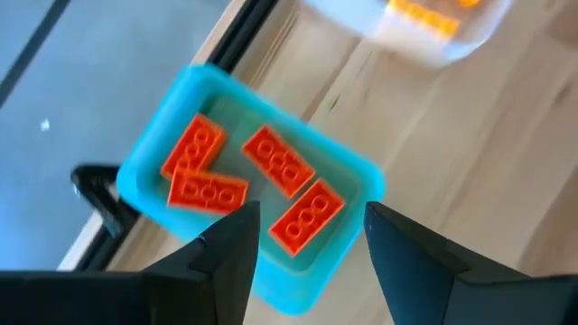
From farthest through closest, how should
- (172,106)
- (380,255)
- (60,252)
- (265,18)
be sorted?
(60,252)
(265,18)
(172,106)
(380,255)

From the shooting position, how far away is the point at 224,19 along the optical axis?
0.971 feet

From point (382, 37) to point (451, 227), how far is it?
183mm

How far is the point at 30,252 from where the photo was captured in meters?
1.232

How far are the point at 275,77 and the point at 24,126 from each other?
1.530 metres

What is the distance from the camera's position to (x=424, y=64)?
10.56 inches

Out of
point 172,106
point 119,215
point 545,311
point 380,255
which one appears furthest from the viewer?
point 119,215

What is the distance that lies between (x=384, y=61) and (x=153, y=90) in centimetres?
116.6

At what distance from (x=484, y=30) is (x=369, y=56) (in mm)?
95

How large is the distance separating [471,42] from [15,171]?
1.710 metres

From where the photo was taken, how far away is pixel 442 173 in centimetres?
26.7

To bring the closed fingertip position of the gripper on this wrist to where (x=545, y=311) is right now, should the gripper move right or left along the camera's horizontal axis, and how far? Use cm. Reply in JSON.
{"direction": "right", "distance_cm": 2.5}

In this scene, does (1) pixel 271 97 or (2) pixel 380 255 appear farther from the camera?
(1) pixel 271 97

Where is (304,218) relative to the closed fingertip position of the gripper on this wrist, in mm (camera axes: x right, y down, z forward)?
(2, 28, 149)

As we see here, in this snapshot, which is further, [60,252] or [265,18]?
[60,252]

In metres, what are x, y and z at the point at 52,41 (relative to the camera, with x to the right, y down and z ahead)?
(-1.067, -0.553, 1.297)

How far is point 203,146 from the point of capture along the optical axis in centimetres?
27.6

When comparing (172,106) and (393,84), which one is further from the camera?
(393,84)

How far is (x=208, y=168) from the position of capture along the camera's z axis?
287mm

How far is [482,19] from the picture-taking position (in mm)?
241

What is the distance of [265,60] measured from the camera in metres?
0.296

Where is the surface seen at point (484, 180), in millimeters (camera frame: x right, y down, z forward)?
(175, 13, 262)

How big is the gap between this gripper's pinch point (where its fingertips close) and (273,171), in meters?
0.157

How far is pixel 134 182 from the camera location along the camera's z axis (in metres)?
0.249

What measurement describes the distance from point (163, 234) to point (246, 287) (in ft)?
0.792

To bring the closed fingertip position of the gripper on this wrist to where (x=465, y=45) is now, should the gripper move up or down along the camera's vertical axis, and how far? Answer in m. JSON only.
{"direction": "up", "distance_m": 0.106}

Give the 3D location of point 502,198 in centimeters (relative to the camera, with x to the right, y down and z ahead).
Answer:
(18.9, 2.9, 25.9)
